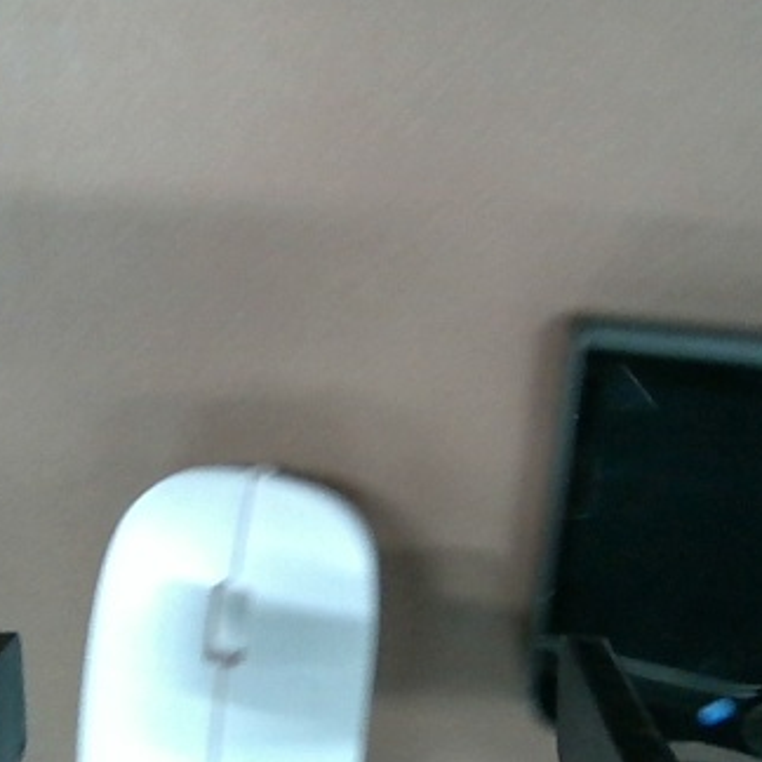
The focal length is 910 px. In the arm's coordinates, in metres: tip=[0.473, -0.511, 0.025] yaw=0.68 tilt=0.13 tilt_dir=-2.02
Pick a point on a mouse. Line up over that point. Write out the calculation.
Mouse: at (226, 680)
Spot straight below the gripper: (300, 660)
Error right in the image: about -0.014 m
Error up in the image: about -0.004 m
Image right, in the arm's axes = (cos(yaw), sin(yaw)) = (cos(0.68), sin(0.68)) = (0.778, 0.629)
Image up, in the arm's axes = (-sin(yaw), cos(yaw)) = (-0.629, 0.778)
Move = error right * image right + error up * image up = -0.014 * (0.778, 0.629) + (-0.004) * (-0.629, 0.778) = (-0.008, -0.012) m
New position = tip + move = (0.473, -0.511) + (-0.008, -0.012) = (0.465, -0.523) m
Length of the move = sqrt((-0.008)^2 + (-0.012)^2) = 0.014 m
Lined up to begin with (within 0.02 m)? 0.014 < 0.02, so yes
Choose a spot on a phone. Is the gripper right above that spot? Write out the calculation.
Phone: at (746, 535)
Spot straight below the gripper: (300, 660)
Error right in the image: about 0.083 m
Error up in the image: about 0.024 m
Image right, in the arm's axes = (cos(yaw), sin(yaw)) = (cos(0.68), sin(0.68)) = (0.778, 0.629)
Image up, in the arm's axes = (-sin(yaw), cos(yaw)) = (-0.629, 0.778)
Move = error right * image right + error up * image up = 0.083 * (0.778, 0.629) + 0.024 * (-0.629, 0.778) = (0.049, 0.071) m
New position = tip + move = (0.473, -0.511) + (0.049, 0.071) = (0.522, -0.440) m
Length of the move = sqrt(0.049^2 + 0.071^2) = 0.086 m
Lined up (within 0.02 m)? 0.086 >= 0.02, so no
